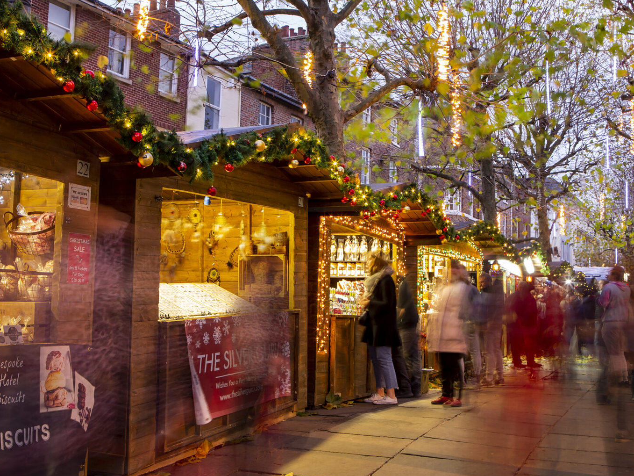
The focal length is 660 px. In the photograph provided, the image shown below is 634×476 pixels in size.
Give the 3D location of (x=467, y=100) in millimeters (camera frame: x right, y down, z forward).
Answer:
(3199, -2922, 13975)

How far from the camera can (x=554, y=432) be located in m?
7.49

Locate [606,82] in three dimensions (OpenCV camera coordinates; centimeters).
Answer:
(956, -513, 2181)

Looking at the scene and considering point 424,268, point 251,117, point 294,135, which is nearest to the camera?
point 294,135

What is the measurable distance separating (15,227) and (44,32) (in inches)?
71.0

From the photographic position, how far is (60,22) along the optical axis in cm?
1579

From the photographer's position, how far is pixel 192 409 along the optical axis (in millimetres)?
6047

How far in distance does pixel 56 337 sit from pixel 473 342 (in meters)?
7.95

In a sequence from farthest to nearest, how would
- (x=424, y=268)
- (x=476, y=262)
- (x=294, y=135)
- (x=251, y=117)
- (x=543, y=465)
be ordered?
(x=251, y=117) → (x=476, y=262) → (x=424, y=268) → (x=294, y=135) → (x=543, y=465)

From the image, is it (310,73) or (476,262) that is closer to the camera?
(310,73)

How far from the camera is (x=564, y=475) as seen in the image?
18.5ft

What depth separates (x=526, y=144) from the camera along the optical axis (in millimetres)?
23275

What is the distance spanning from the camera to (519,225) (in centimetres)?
5349

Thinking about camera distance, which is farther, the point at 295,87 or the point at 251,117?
the point at 251,117

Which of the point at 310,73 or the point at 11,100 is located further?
the point at 310,73

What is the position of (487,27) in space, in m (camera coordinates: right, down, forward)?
(3.66, -4.53, 14.11)

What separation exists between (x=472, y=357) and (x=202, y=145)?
754 centimetres

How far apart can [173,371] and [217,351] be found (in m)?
0.61

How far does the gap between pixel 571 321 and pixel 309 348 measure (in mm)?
6572

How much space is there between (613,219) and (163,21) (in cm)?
3883

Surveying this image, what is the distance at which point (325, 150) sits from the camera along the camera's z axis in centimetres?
755

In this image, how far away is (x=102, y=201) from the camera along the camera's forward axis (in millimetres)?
5386

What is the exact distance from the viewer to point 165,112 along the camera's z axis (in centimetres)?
1881
